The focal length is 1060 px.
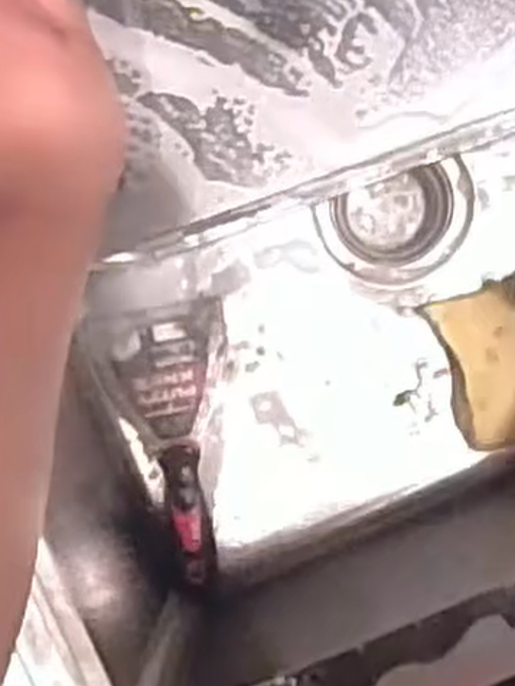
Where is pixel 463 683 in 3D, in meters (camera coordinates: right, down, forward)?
(0.110, 0.181, 0.561)

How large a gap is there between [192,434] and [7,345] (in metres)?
0.38

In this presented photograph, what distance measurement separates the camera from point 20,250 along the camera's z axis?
0.40m

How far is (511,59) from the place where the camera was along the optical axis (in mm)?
475

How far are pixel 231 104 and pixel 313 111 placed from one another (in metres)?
0.04

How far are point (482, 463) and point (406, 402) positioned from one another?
0.223 feet

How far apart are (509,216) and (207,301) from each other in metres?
0.22

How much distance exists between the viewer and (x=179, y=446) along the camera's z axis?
74.7 centimetres

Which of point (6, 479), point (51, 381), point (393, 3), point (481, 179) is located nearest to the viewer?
point (6, 479)

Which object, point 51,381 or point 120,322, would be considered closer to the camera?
point 51,381

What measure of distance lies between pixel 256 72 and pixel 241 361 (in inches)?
12.18

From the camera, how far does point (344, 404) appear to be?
75.6cm

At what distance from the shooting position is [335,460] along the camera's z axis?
75.5cm

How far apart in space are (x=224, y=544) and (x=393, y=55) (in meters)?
0.40

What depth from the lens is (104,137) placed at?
17.45 inches

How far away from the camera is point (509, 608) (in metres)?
0.53

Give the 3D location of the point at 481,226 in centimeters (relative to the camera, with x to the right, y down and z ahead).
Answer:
(15.9, -8.3, 74.3)

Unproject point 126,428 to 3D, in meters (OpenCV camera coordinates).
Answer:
(-0.092, 0.060, 0.747)

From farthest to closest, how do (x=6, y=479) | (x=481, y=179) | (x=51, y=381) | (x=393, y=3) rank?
(x=481, y=179) > (x=393, y=3) > (x=51, y=381) > (x=6, y=479)

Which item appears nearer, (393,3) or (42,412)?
(42,412)

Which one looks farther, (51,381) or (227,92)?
(227,92)

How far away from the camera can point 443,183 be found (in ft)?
2.48

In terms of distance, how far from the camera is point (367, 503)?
75.4 centimetres
